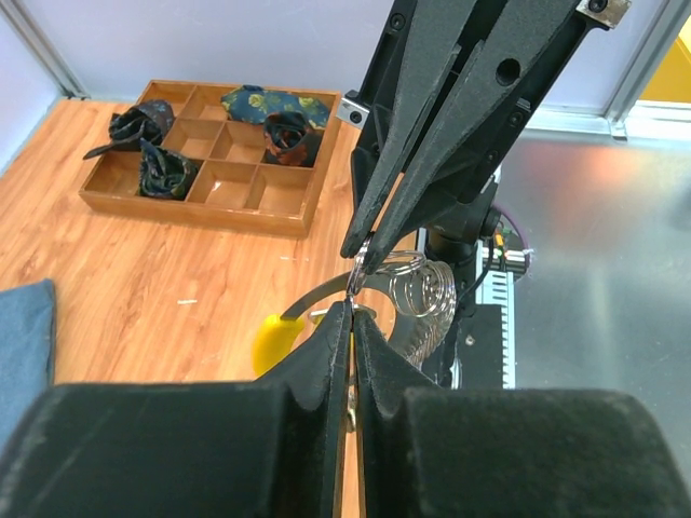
How far is the surface at (555, 372) from where the picture was taken?
Around 0.494 m

How far is the surface at (125, 380) from where the picture was taken?
Around 0.519 m

How far is the surface at (102, 132) from where the picture was taken?
Around 0.754 m

How far is the surface at (309, 376) from where the picture was taken?
Around 0.085 m

How far is the surface at (654, 126) from where the picture was taken?
Around 0.685 m

How far is the surface at (285, 222) from where the picture was taken?
Around 0.584 m

